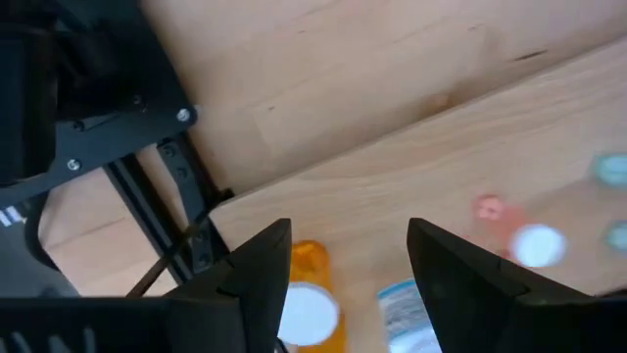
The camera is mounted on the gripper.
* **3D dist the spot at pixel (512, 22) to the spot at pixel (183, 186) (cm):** 29.3
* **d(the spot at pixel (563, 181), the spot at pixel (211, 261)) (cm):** 27.5
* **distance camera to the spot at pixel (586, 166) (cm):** 23.2
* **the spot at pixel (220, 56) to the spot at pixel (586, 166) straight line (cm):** 29.2
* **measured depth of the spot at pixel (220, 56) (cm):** 25.6
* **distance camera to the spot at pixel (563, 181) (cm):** 23.6
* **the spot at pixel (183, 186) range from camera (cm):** 26.3
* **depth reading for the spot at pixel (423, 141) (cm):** 22.9
